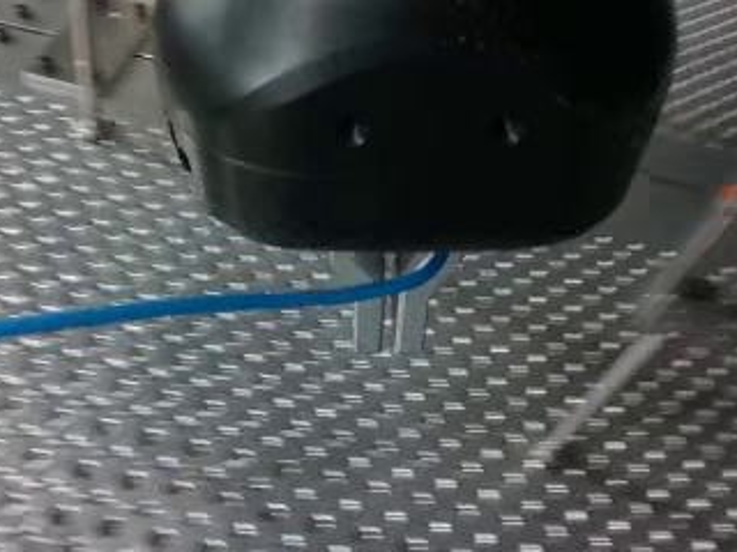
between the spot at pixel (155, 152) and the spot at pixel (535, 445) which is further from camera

spot at pixel (155, 152)

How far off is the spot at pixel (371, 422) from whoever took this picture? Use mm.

322

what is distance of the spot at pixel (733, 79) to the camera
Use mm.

583

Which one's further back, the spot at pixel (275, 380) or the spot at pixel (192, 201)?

spot at pixel (192, 201)

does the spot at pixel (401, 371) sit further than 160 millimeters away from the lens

Yes

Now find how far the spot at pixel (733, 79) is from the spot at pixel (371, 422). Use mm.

451

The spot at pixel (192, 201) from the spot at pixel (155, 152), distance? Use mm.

44

